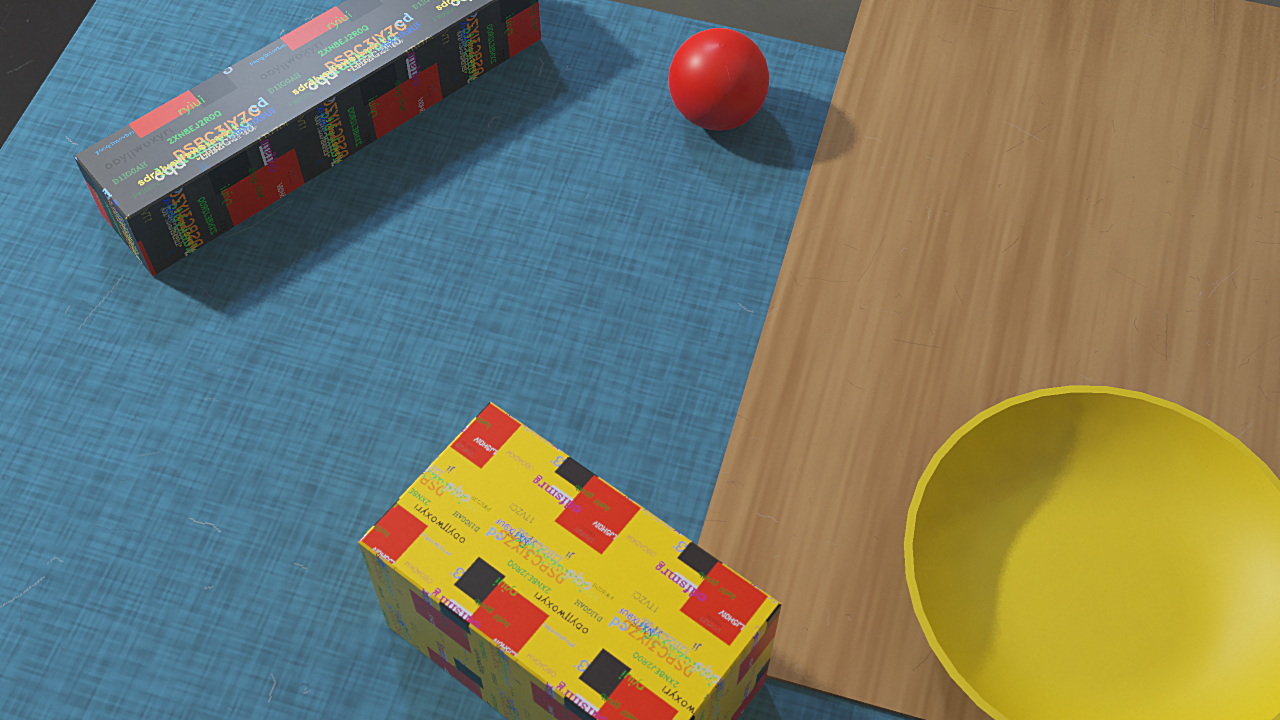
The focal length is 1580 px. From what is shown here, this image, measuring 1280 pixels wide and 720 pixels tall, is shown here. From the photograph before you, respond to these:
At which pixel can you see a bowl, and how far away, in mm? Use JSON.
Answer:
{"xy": [1100, 561], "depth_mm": 577}

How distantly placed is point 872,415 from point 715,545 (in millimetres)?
83

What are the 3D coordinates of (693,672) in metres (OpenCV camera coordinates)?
(0.016, 0.096, 0.485)

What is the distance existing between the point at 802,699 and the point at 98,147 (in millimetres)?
350

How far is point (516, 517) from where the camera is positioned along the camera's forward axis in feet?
1.678

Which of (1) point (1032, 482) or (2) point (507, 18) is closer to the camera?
(1) point (1032, 482)

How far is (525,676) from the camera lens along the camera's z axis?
1.615ft

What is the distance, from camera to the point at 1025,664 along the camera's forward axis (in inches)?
21.91

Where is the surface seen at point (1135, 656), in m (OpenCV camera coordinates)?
(0.175, 0.105, 0.558)

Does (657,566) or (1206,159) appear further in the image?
(1206,159)

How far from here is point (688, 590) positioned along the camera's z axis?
0.499m

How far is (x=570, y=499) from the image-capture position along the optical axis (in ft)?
1.689

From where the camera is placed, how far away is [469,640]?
50.6cm

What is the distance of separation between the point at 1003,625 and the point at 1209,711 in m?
0.074

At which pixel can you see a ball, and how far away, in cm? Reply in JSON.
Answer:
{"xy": [718, 79], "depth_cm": 65.5}

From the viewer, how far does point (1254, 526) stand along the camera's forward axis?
0.571 metres

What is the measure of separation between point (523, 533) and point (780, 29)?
2.510 feet

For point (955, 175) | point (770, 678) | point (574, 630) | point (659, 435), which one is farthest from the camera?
point (955, 175)

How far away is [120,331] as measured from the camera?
0.635 metres
